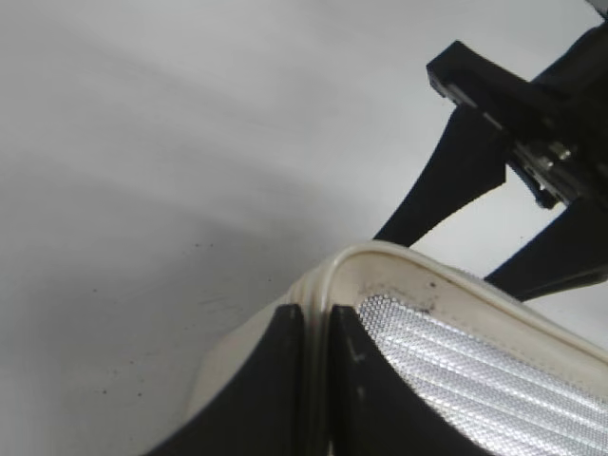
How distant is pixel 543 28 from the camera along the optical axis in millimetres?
422

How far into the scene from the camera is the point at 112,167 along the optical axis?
0.249 m

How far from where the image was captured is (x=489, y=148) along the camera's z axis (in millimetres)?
179

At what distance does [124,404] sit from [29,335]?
0.171ft

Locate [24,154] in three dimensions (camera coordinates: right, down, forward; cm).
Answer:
(-14.0, -2.9, 23.7)

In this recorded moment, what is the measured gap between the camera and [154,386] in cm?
21.8

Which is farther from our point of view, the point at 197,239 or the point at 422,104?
the point at 422,104

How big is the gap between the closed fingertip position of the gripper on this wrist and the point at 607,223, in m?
0.112

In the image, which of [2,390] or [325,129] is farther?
[325,129]

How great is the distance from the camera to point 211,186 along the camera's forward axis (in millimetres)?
263

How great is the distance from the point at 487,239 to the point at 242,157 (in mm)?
172

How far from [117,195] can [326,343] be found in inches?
6.90

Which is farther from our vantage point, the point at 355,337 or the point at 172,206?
the point at 172,206

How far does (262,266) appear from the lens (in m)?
0.256

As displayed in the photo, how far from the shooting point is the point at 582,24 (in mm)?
445

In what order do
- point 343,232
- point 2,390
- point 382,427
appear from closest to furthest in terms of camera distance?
point 382,427
point 2,390
point 343,232

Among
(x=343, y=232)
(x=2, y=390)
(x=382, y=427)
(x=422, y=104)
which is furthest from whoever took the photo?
(x=422, y=104)

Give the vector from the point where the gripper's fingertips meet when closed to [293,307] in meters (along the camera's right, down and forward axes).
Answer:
(-0.005, -0.008, -0.004)

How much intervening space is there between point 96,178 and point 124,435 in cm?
12.5

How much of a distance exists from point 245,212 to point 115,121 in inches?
3.42

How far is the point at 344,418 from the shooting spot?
0.272ft

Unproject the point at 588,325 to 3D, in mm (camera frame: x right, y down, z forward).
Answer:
(191, 76, 317)

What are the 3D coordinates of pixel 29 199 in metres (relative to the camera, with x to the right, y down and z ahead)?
(-0.134, -0.007, 0.230)

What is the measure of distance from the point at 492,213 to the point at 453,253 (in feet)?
0.158

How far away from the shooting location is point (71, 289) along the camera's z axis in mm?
222

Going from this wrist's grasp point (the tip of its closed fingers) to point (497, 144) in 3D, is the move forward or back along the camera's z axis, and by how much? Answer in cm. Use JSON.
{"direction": "forward", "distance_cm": 5.9}

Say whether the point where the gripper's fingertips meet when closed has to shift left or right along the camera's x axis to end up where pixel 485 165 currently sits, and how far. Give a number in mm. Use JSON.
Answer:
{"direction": "right", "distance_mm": 68}
